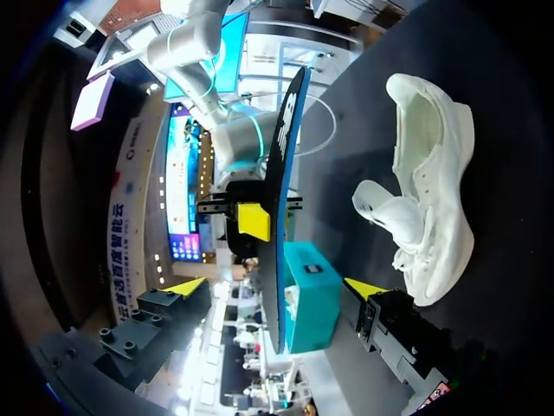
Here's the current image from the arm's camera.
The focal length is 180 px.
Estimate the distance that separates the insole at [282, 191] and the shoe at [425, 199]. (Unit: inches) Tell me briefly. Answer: 5.4in or so.
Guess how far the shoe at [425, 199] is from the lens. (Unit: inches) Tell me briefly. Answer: Approximately 5.1in.
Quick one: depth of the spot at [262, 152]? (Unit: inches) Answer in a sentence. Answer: Its depth is about 14.9in.
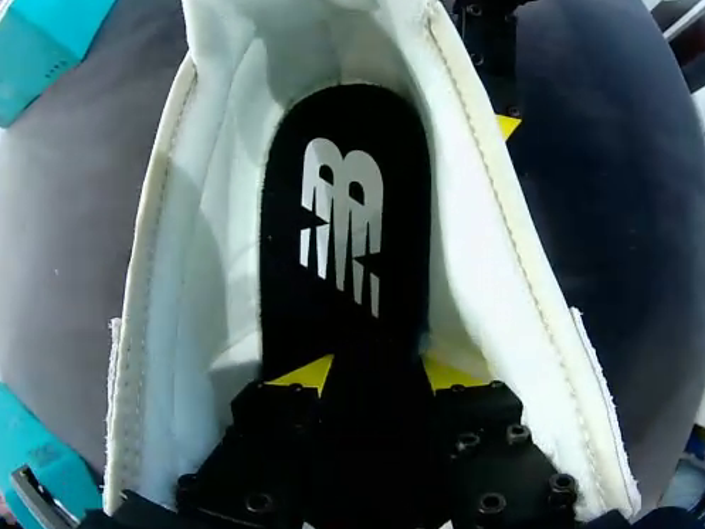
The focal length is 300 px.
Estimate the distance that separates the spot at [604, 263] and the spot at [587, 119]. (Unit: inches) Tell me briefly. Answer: 3.6in or so.
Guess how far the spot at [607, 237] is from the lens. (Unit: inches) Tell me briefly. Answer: Approximately 5.1in.
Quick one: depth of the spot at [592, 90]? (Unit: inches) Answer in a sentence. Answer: Its depth is about 5.0in.
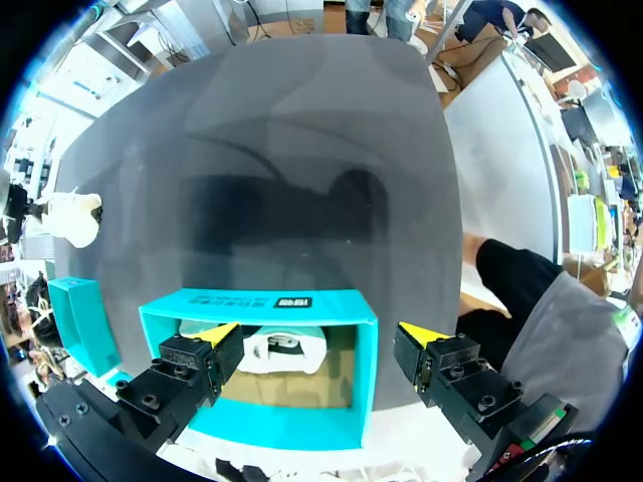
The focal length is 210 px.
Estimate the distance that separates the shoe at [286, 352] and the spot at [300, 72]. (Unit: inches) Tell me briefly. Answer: 22.3in or so.
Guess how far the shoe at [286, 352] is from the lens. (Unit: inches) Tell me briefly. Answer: Approximately 12.3in.
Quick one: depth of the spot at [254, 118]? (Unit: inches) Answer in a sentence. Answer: Its depth is about 14.4in.
